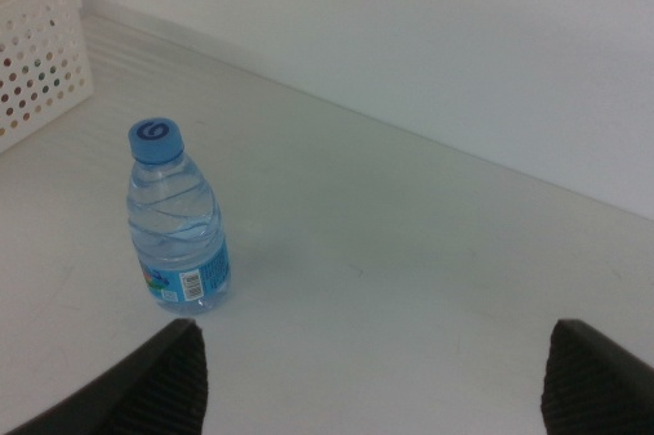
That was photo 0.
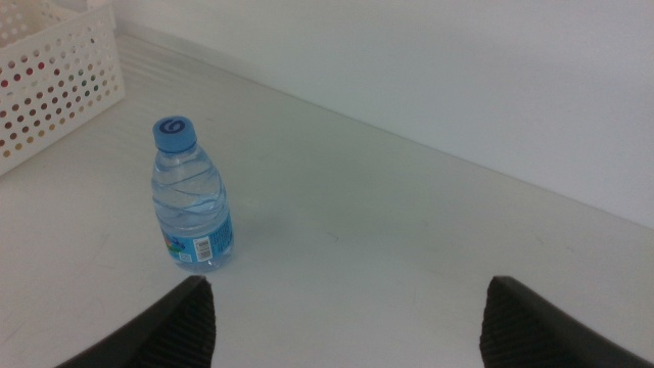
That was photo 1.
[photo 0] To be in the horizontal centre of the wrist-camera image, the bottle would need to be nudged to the right.
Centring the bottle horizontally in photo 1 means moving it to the right.
